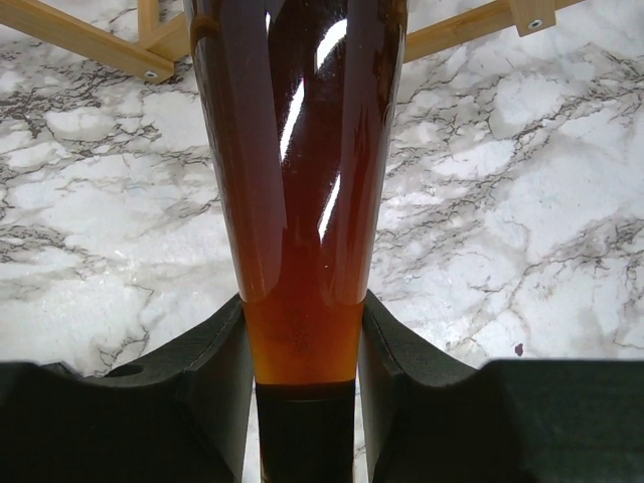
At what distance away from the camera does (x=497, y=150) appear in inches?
12.36

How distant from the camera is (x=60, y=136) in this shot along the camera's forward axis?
0.250 m

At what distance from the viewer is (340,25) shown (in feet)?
0.259

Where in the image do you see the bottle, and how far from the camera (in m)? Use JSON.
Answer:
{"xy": [302, 151], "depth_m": 0.088}

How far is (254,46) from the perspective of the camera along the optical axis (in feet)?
0.259

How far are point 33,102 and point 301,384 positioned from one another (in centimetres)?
26.0

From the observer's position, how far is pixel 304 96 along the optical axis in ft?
0.272

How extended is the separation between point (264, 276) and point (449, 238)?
22.5 cm

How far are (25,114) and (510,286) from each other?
0.358 m

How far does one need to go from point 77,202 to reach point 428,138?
0.249 meters

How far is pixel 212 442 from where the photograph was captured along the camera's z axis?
80 mm

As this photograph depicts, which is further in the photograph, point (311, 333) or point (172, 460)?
point (311, 333)

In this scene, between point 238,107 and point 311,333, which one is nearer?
point 238,107

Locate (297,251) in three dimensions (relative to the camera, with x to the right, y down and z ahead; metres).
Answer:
(-0.007, 0.001, 0.098)

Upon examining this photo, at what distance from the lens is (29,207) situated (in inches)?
9.56

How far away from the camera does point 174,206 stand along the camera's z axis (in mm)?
261

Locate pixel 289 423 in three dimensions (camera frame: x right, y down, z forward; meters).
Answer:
(-0.011, 0.053, 0.118)

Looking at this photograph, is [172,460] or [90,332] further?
[90,332]
